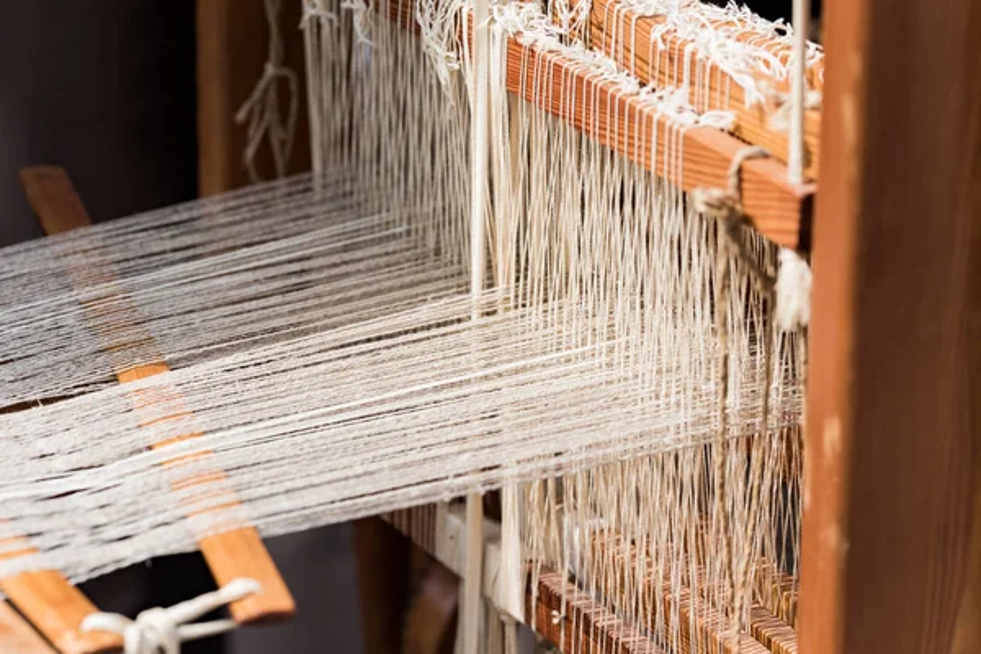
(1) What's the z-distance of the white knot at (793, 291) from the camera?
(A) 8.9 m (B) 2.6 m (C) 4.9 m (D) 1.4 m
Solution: D
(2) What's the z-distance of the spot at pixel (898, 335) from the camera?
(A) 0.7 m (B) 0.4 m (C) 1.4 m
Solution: C
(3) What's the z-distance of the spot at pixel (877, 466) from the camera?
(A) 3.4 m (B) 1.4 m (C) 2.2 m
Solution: B
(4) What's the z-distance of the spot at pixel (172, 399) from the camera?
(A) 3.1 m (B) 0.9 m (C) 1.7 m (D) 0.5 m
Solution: C
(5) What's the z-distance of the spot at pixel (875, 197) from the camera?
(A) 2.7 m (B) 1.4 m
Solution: B
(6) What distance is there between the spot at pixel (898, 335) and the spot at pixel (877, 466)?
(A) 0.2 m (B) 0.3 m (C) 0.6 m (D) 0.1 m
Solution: D
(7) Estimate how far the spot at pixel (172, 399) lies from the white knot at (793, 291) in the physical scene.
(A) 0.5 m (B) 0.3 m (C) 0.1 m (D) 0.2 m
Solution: A
